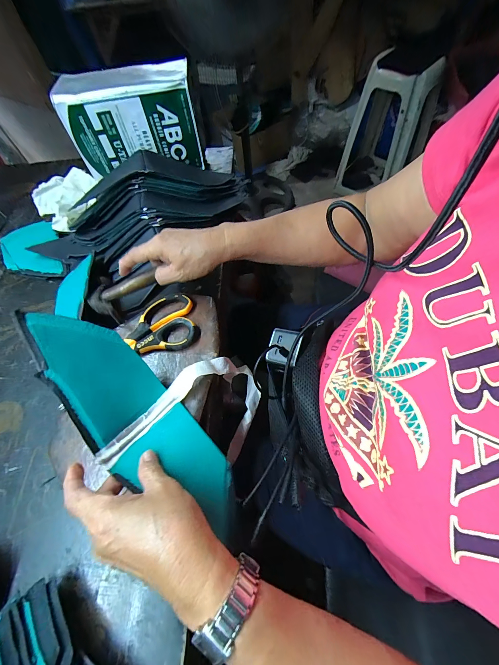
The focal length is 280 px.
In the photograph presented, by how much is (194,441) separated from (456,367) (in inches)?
9.93

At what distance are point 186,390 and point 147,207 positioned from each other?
0.29 metres

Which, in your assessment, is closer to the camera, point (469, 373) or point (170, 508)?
point (469, 373)

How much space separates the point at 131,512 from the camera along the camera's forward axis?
0.672 feet

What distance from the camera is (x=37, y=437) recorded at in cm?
34.6

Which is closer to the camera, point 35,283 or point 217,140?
point 35,283

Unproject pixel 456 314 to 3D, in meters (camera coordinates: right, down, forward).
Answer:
(0.128, -0.011, 0.171)

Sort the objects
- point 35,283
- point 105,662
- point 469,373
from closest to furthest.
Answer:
point 469,373
point 105,662
point 35,283

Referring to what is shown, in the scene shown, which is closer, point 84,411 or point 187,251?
point 84,411

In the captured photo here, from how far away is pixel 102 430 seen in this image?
281 mm

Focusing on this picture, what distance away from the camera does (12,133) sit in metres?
1.56

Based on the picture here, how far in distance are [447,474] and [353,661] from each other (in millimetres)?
147

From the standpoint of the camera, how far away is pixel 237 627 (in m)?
0.17

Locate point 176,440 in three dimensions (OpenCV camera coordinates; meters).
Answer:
(-0.079, 0.118, 0.303)

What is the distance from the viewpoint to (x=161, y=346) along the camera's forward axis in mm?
358

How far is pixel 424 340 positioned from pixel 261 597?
0.21 meters

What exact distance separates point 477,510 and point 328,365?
171 millimetres

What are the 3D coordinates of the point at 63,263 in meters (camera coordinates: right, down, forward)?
(-0.319, -0.118, 0.475)

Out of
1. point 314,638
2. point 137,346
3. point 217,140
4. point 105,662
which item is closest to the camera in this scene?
point 314,638

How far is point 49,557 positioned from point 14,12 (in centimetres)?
149.0

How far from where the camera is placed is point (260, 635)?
0.17 m

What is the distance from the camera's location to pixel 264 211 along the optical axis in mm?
1529

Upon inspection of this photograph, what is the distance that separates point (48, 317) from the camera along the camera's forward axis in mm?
274
